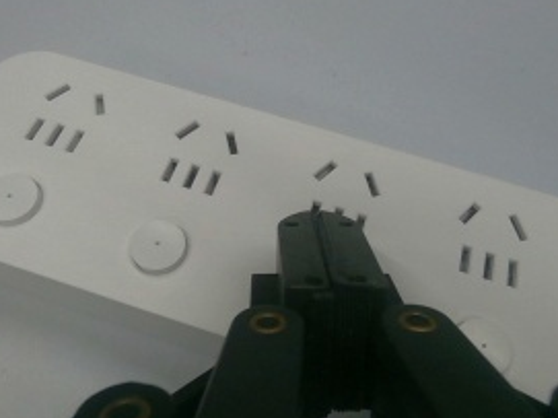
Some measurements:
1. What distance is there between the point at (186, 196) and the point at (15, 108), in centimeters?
approximately 5.8 cm
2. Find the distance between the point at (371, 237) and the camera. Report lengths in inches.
approximately 4.7 in
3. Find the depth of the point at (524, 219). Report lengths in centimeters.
approximately 12.5 cm
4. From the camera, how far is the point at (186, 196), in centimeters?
approximately 11.9 cm
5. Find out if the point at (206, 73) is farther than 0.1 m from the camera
yes
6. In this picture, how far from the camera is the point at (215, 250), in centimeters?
approximately 11.4 cm
